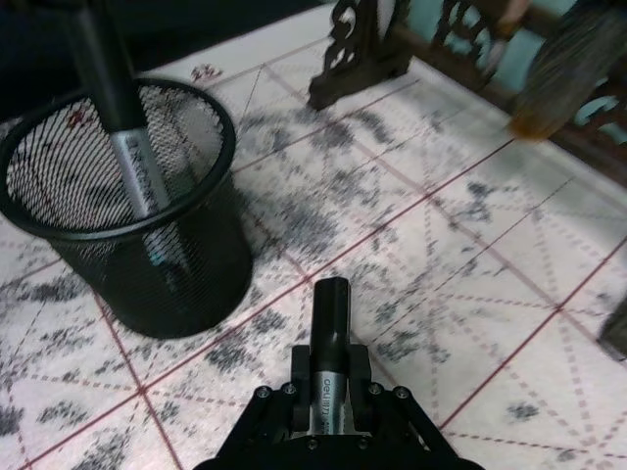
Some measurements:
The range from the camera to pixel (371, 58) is 11.8 inches.
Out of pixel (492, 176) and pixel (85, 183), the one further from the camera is pixel (492, 176).
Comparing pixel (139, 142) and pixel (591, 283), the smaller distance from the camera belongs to pixel (139, 142).
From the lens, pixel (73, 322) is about 8.0 inches away.
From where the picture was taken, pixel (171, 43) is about 14.3 inches away.
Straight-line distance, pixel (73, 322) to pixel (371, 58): 10.7 inches.
